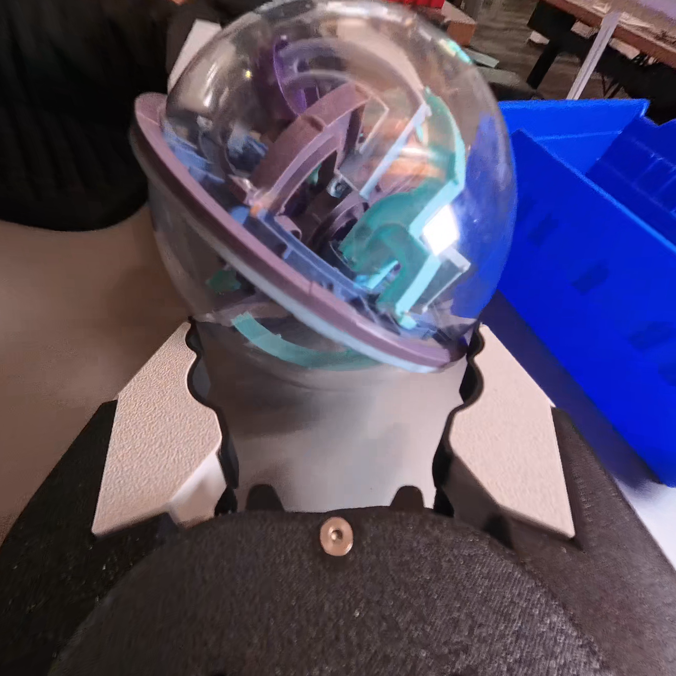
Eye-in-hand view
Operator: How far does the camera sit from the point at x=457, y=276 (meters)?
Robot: 0.092 meters
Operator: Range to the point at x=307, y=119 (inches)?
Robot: 3.2 inches
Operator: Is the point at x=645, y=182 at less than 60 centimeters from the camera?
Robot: yes
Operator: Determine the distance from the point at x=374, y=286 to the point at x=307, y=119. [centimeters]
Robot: 5.2 centimeters
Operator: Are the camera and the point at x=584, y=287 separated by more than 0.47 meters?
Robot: no
